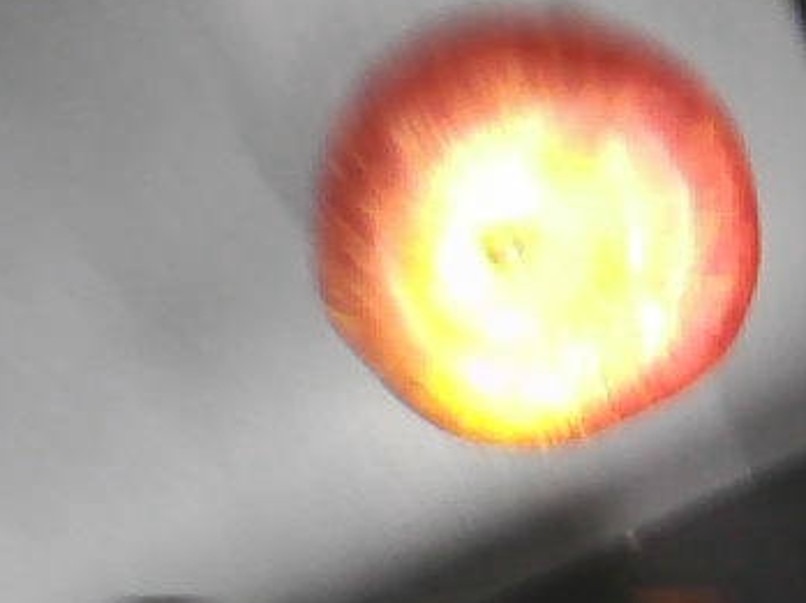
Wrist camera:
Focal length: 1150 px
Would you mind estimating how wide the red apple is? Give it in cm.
6.6
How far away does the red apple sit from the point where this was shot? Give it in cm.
16.4
